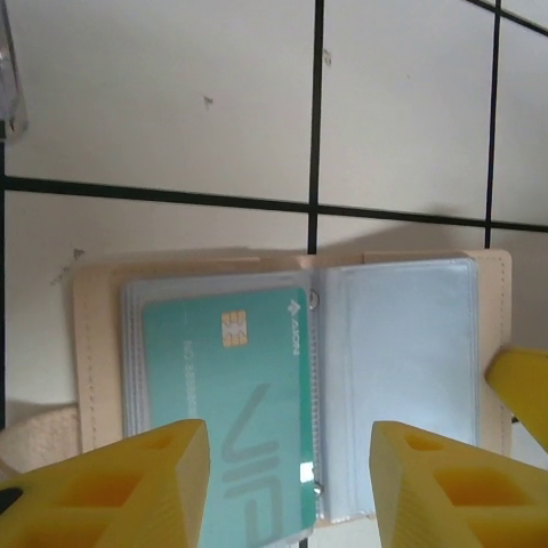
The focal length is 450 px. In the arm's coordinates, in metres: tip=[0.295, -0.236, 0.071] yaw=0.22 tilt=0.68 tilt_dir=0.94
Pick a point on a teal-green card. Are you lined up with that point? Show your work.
Teal-green card: pixel (223, 388)
Where the gripper would land if lowered straight down: (199, 382)
Error right in the picture ≈ 0.008 m
Error up in the picture ≈ -0.003 m
Picture right, in the arm's axes = (cos(yaw), sin(yaw)) = (cos(0.22), sin(0.22)) = (0.976, 0.218)
Picture up, in the arm's axes = (-sin(yaw), cos(yaw)) = (-0.218, 0.976)
Move = error right × picture right + error up × picture up = 0.008 × (0.976, 0.218) + (-0.003) × (-0.218, 0.976) = (0.008, -0.001) m
Goal = tip + move = (0.295, -0.236) + (0.008, -0.001) = (0.303, -0.237) m
Length of the move = √(0.008² + (-0.001)²) = 0.008 m
Lined up (within 0.02 m)? 0.008 < 0.02, so yes
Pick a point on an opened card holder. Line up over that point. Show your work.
Opened card holder: pixel (400, 343)
Where the gripper would land if lowered straight down: (199, 382)
Error right in the picture ≈ 0.073 m
Error up in the picture ≈ 0.007 m
Picture right, in the arm's axes = (cos(yaw), sin(yaw)) = (cos(0.22), sin(0.22)) = (0.976, 0.218)
Picture up, in the arm's axes = (-sin(yaw), cos(yaw)) = (-0.218, 0.976)
Move = error right × picture right + error up × picture up = 0.073 × (0.976, 0.218) + 0.007 × (-0.218, 0.976) = (0.070, 0.023) m
Goal = tip + move = (0.295, -0.236) + (0.070, 0.023) = (0.365, -0.213) m
Length of the move = √(0.070² + 0.023²) = 0.074 m
Already lined up (within 0.02 m)? 0.074 ≥ 0.02, so no
